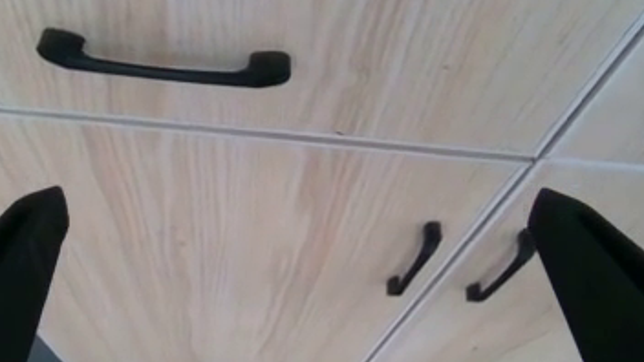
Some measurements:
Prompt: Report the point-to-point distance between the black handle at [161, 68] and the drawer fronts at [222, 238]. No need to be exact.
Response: Approximately 21 cm

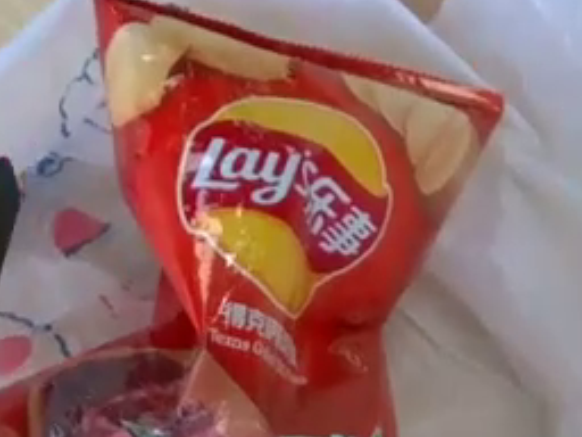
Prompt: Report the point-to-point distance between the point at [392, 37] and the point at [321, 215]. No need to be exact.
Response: Approximately 11 cm

